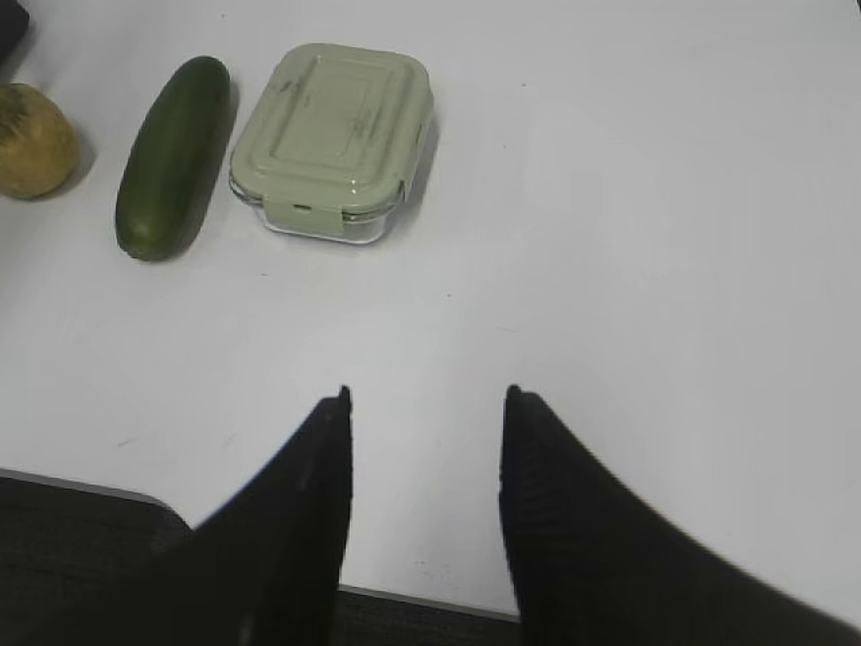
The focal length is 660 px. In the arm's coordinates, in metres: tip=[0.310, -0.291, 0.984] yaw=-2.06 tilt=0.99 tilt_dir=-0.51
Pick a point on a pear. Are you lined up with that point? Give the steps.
Pear: at (34, 141)
Where the gripper would land if lowered straight down: (402, 608)
Error right in the image ≈ -0.226 m
Error up in the image ≈ 0.256 m
Image right, in the arm's axes = (cos(yaw), sin(yaw)) = (cos(-2.06), sin(-2.06)) = (-0.470, -0.883)
Image up, in the arm's axes = (-sin(yaw), cos(yaw)) = (0.883, -0.470)
Move = error right × image right + error up × image up = -0.226 × (-0.470, -0.883) + 0.256 × (0.883, -0.470) = (0.332, 0.079) m
New position = tip + move = (0.310, -0.291) + (0.332, 0.079) = (0.642, -0.212) m
Distance to move = √(0.332² + 0.079²) = 0.341 m
Lined up (within 0.02 m)? 0.341 ≥ 0.02, so no
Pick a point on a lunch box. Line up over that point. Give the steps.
Lunch box: at (332, 139)
Where the gripper would land if lowered straight down: (402, 608)
Error right in the image ≈ -0.044 m
Error up in the image ≈ 0.249 m
Image right, in the arm's axes = (cos(yaw), sin(yaw)) = (cos(-2.06), sin(-2.06)) = (-0.470, -0.883)
Image up, in the arm's axes = (-sin(yaw), cos(yaw)) = (0.883, -0.470)
Move = error right × image right + error up × image up = -0.044 × (-0.470, -0.883) + 0.249 × (0.883, -0.470) = (0.241, -0.078) m
New position = tip + move = (0.310, -0.291) + (0.241, -0.078) = (0.551, -0.369) m
Distance to move = √(0.241² + (-0.078)²) = 0.253 m
Already lined up (within 0.02 m)? 0.253 ≥ 0.02, so no
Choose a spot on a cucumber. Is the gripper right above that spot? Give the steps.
Cucumber: at (172, 154)
Where the gripper would land if lowered straight down: (402, 608)
Error right in the image ≈ -0.145 m
Error up in the image ≈ 0.255 m
Image right, in the arm's axes = (cos(yaw), sin(yaw)) = (cos(-2.06), sin(-2.06)) = (-0.470, -0.883)
Image up, in the arm's axes = (-sin(yaw), cos(yaw)) = (0.883, -0.470)
Move = error right × image right + error up × image up = -0.145 × (-0.470, -0.883) + 0.255 × (0.883, -0.470) = (0.293, 0.008) m
New position = tip + move = (0.310, -0.291) + (0.293, 0.008) = (0.603, -0.283) m
Distance to move = √(0.293² + 0.008²) = 0.293 m
Lined up (within 0.02 m)? 0.293 ≥ 0.02, so no
